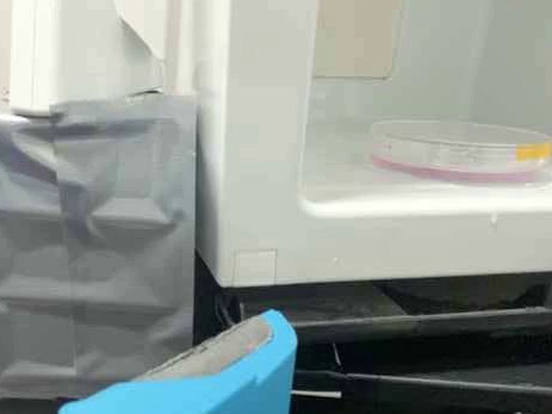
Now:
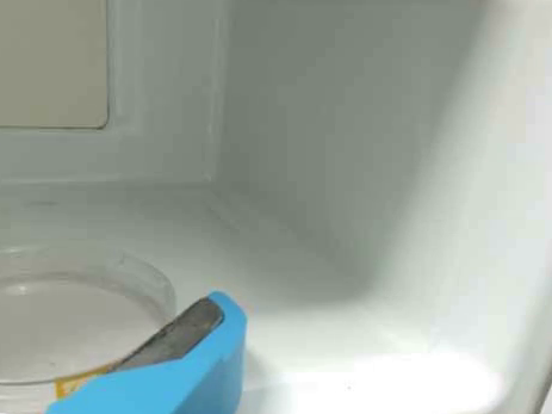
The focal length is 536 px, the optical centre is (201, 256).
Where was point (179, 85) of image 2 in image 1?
[445, 42]
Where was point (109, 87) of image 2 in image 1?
[391, 45]
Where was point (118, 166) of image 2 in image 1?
[389, 108]
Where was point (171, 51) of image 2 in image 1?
[442, 16]
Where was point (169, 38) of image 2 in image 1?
[443, 6]
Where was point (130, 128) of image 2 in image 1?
[402, 77]
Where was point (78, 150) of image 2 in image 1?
[360, 96]
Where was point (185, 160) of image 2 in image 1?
[441, 104]
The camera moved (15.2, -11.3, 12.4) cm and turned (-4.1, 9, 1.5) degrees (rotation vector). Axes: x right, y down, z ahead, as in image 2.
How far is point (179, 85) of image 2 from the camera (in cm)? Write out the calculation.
Match in image 1: (445, 42)
Lens distortion: small
With the camera's turn undone = (445, 42) rotated by (4.1, -9, -1.5) degrees = (349, 5)
Parallax in x = 349 - 179 = 170 px
Pixels from centre = 349 - 201 = 148 px
Depth = (focal length * move right - pixels from centre * move ahead) / parallax = (536 * 15.2 - 148 * 12.4) / 170 = (8147.2 - 1835.2) / 170 = 6312 / 170 = 37.1 cm
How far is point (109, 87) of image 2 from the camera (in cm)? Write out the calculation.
Match in image 1: (391, 45)
Lens distortion: small
With the camera's turn undone = (391, 45) rotated by (4.1, -9, -1.5) degrees = (299, 5)
Parallax in x = 299 - 109 = 190 px
Pixels from centre = 299 - 201 = 98 px
Depth = (focal length * move right - pixels from centre * move ahead) / parallax = (536 * 15.2 - 98 * 12.4) / 190 = (8147.2 - 1215.2) / 190 = 6932 / 190 = 36.5 cm
